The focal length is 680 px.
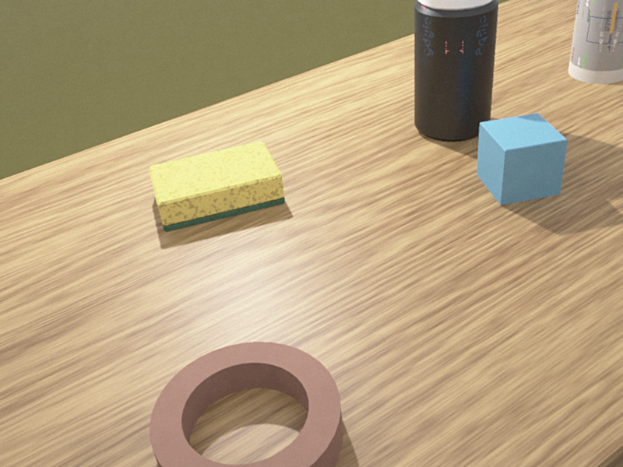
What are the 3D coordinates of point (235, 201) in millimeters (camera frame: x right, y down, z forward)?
(-68, -29, 611)

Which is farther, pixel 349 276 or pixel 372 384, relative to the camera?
pixel 349 276

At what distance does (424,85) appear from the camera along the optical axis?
2.204 feet

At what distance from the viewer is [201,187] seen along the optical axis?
60.4 cm

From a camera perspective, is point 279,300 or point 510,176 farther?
point 510,176

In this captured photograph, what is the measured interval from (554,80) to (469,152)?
0.199 meters

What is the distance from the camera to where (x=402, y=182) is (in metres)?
0.641

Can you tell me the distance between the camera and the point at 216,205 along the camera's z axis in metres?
0.607

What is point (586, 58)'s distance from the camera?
2.520 feet

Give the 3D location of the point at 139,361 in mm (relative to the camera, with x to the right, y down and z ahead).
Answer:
(-121, 90, 479)

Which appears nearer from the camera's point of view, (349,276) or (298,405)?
(298,405)

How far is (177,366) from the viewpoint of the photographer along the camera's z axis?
1.547 ft

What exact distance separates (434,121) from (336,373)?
1.072 ft

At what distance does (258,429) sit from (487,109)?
417 millimetres

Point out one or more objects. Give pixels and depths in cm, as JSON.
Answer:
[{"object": "sponge", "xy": [216, 186], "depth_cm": 60.4}, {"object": "cube", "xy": [521, 158], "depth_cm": 57.1}]

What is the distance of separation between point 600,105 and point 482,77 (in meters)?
0.166

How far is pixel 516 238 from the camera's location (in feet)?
1.823

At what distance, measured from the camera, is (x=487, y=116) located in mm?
690
